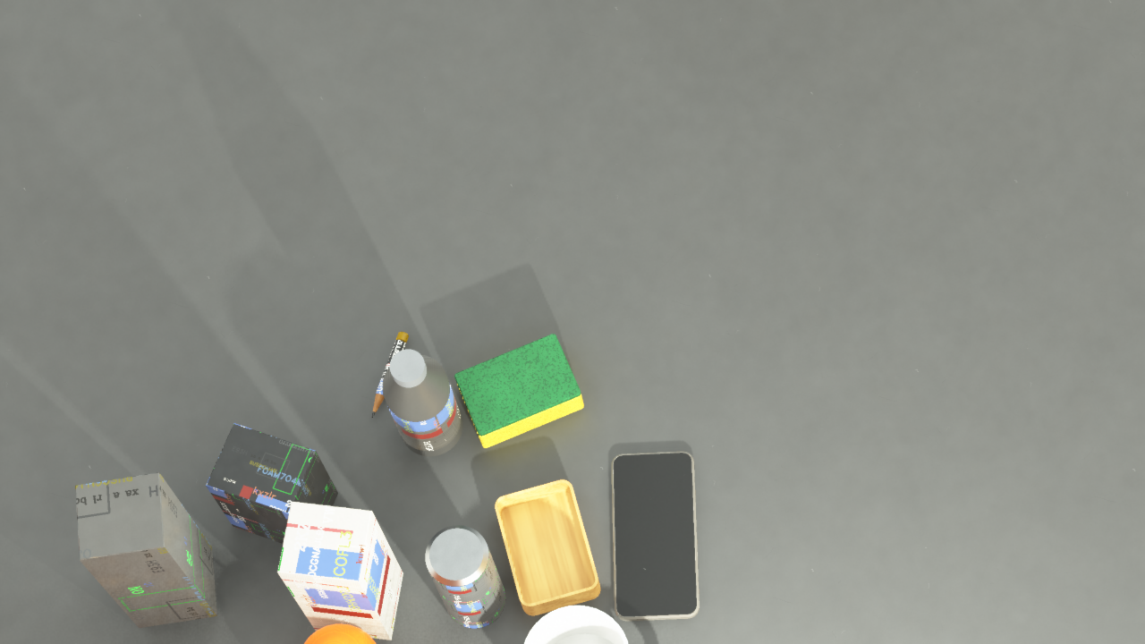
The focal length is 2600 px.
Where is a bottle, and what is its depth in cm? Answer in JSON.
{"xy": [422, 403], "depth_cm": 222.5}
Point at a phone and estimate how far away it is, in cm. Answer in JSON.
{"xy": [655, 536], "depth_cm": 227.2}
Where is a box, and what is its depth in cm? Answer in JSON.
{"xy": [341, 568], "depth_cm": 210.9}
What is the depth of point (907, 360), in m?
2.323
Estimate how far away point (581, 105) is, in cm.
245.0
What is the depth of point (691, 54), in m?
2.460
